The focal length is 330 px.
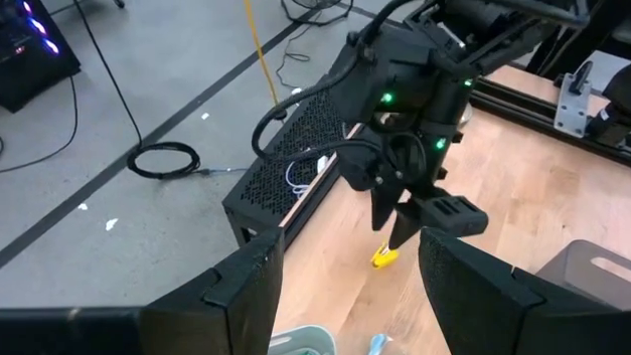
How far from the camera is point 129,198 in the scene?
1455 millimetres

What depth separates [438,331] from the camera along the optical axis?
1.293 feet

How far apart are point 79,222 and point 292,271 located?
4.465 feet

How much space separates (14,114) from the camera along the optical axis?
175.2 cm

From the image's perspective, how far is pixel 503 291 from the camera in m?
0.06

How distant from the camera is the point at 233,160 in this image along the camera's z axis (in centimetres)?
160.3

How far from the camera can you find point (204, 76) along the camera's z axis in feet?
6.51

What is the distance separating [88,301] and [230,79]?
4.434 ft

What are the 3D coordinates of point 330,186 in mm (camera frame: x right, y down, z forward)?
(24, 14, 510)

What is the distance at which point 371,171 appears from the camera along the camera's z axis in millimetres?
299

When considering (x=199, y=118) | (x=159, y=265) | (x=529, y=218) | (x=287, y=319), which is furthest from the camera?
(x=199, y=118)

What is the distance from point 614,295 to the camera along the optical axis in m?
0.41

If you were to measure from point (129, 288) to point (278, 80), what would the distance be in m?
1.37

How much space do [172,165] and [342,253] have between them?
131.9 centimetres

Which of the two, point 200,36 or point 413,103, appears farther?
point 200,36

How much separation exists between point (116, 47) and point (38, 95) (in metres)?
0.55

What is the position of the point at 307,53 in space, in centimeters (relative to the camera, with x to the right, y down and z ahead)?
(-5.4, -82.8, 218.4)

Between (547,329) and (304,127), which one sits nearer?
(547,329)

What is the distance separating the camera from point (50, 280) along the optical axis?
1.23 meters

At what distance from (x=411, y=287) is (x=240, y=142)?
138.6cm

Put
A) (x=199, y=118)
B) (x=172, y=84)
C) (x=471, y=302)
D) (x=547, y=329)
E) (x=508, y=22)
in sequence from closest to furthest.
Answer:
1. (x=547, y=329)
2. (x=471, y=302)
3. (x=508, y=22)
4. (x=199, y=118)
5. (x=172, y=84)

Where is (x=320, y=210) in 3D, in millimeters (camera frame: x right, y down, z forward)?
(8, 50, 488)

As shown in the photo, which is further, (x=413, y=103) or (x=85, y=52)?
(x=85, y=52)
